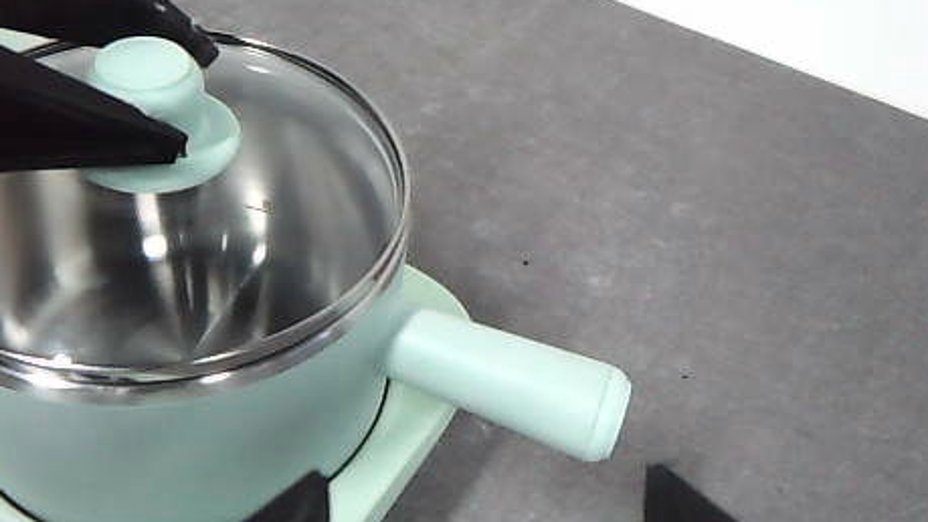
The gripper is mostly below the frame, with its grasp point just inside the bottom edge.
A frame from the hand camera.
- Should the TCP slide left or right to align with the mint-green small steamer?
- left
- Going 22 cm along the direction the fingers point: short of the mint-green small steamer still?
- no
